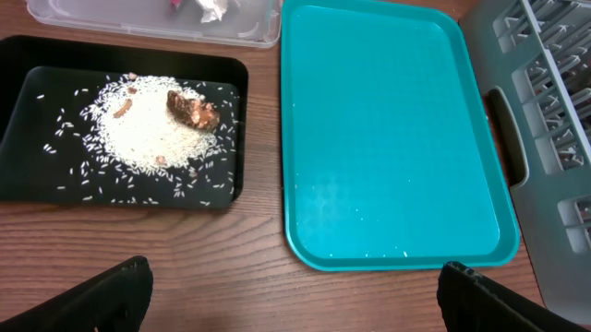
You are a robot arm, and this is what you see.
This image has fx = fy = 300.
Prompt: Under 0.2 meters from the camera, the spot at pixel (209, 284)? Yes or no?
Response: No.

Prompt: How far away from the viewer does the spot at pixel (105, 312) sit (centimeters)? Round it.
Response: The camera is 7 centimeters from the spot at pixel (105, 312).

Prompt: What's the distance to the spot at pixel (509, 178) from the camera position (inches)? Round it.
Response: The depth is 17 inches.

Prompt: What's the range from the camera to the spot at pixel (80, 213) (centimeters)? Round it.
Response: The depth is 31 centimeters.

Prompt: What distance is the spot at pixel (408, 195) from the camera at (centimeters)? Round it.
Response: That's 39 centimeters.

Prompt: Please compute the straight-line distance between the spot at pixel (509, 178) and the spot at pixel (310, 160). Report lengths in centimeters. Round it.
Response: About 29 centimeters, straight-line.

